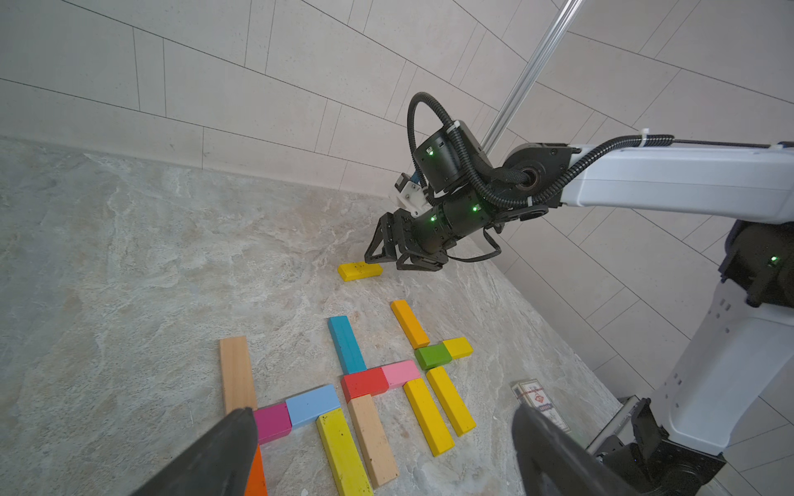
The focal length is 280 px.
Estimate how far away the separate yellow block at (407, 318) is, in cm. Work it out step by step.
Physical size: about 8.9 cm
Opposite edges: (397, 300), (423, 347)
Size in pixels = sqrt((423 - 397)^2 + (347 - 300)^2) = 54 px
Distance from the camera = focal length * physical size / size in pixels = 280 * 8.9 / 54 = 46.1 cm
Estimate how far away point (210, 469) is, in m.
0.070
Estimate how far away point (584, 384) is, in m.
0.601
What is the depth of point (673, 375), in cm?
36.6
